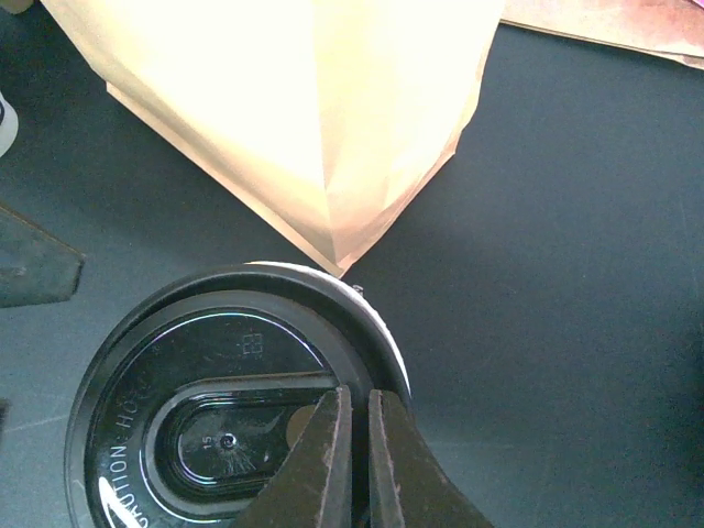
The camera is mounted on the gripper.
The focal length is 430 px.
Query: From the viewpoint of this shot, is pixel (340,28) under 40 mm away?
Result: No.
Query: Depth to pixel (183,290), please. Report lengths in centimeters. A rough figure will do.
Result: About 12 cm.
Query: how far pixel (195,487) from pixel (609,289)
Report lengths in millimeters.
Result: About 227 mm.
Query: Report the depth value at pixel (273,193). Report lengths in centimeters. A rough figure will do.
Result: About 19 cm.
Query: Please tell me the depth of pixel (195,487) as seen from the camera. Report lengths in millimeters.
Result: About 97 mm.
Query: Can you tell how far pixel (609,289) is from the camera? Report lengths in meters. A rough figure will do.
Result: About 0.23 m.
